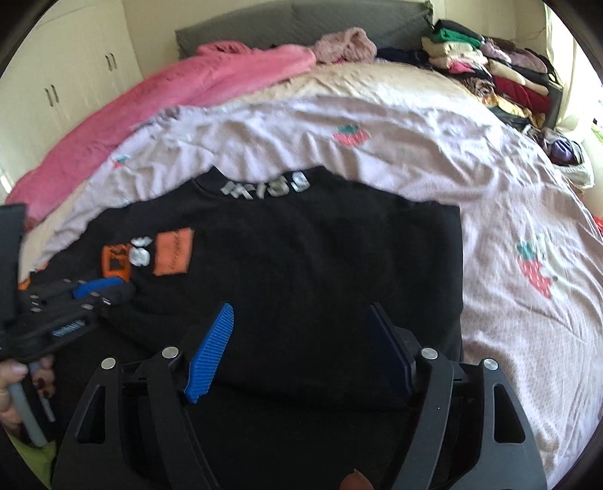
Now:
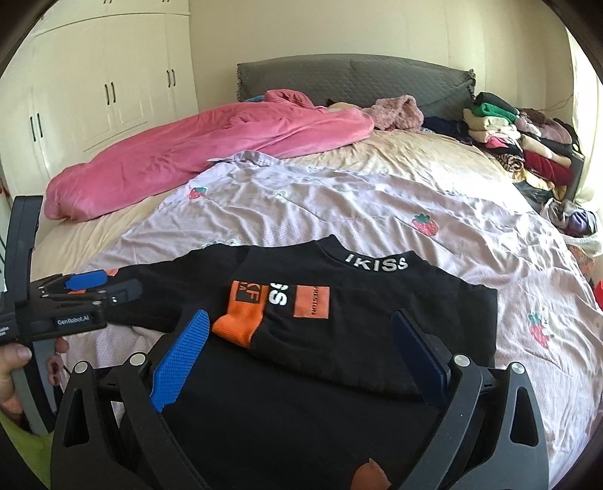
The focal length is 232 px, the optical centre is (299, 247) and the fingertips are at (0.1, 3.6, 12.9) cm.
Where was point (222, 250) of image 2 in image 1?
[109, 215]
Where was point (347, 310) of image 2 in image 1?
[208, 257]
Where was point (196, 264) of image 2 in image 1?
[89, 237]
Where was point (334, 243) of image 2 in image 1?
[214, 176]
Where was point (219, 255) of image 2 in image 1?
[105, 221]
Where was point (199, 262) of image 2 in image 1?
[90, 234]
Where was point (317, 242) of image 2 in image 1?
[194, 180]
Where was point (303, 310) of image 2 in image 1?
[163, 266]
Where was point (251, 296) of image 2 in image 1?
[120, 262]
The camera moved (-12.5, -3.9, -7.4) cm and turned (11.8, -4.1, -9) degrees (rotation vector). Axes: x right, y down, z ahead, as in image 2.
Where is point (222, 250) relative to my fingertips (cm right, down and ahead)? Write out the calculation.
Same point in image 1: (109, 215)
Lens distortion: too large to triangulate
Estimated depth ~ 34.3 cm
Right of the camera ~ -11.8 cm
Down from the camera ~ 0.5 cm
Offset = (right, down, depth) - fingertips = (-11.8, 0.5, 34.3) - (0.1, 3.6, 12.9) = (-11.9, -3.1, 21.4) cm
Between the fingers? no
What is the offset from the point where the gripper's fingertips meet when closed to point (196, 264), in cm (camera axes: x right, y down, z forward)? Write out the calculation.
Same point in image 1: (89, 237)
Lens distortion: too large to triangulate
Estimated depth ~ 32.5 cm
Right of the camera ~ -15.6 cm
Down from the camera ~ 2.5 cm
Offset = (right, down, depth) - fingertips = (-15.6, 2.5, 32.5) - (0.1, 3.6, 12.9) = (-15.7, -1.1, 19.6) cm
Between the fingers? no
